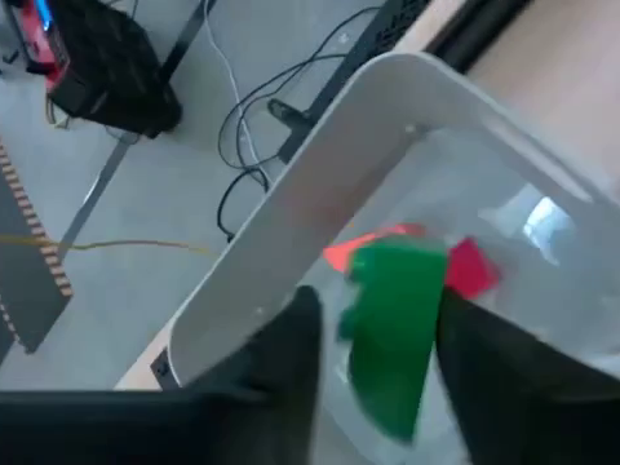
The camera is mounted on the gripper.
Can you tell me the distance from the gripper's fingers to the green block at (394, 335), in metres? Looks like 0.016 metres.
